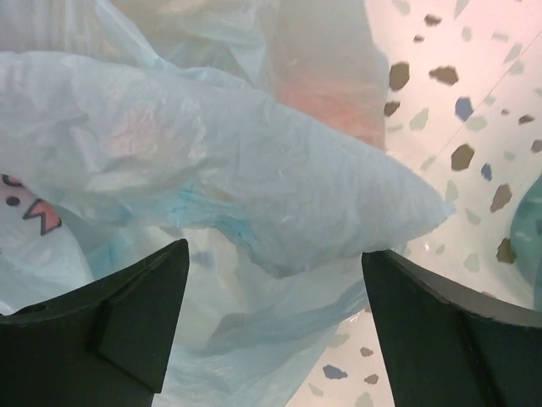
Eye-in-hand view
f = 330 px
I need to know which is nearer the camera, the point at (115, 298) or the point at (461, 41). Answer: The nearer one is the point at (115, 298).
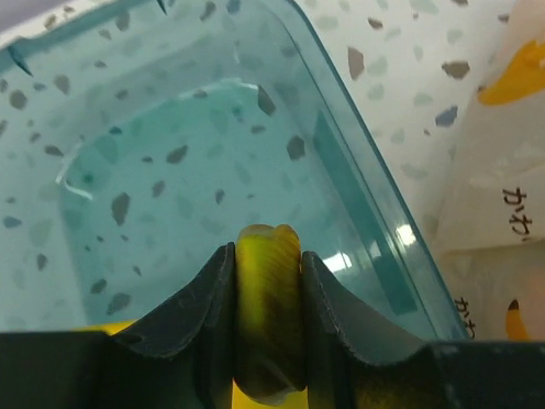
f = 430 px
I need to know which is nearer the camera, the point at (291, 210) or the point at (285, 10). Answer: The nearer one is the point at (285, 10).
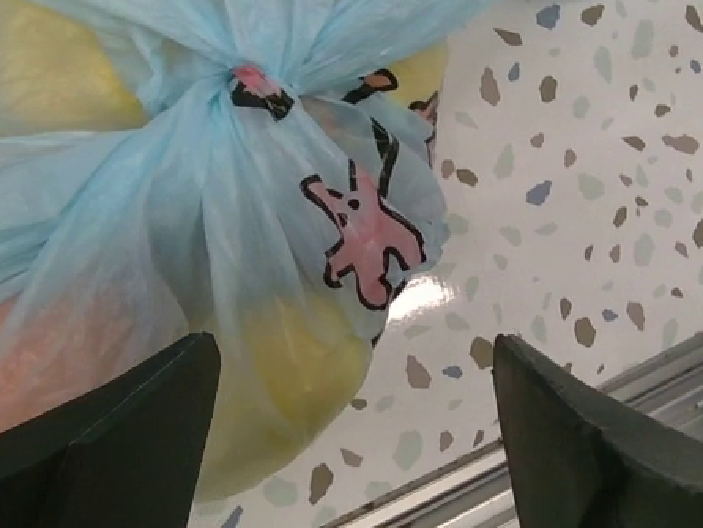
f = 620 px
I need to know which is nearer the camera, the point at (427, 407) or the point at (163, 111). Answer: The nearer one is the point at (163, 111).
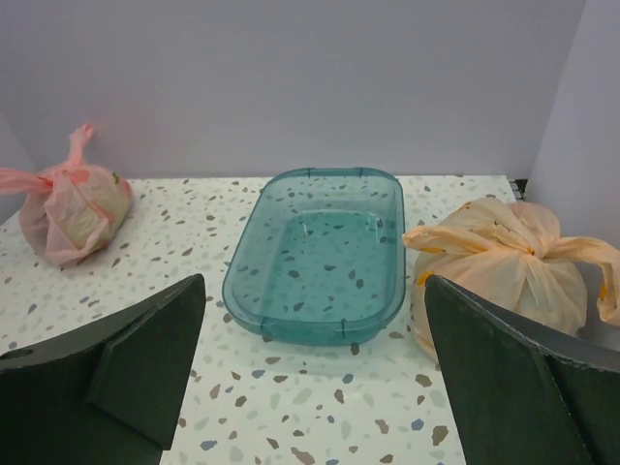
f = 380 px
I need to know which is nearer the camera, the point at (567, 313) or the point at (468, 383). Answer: The nearer one is the point at (468, 383).
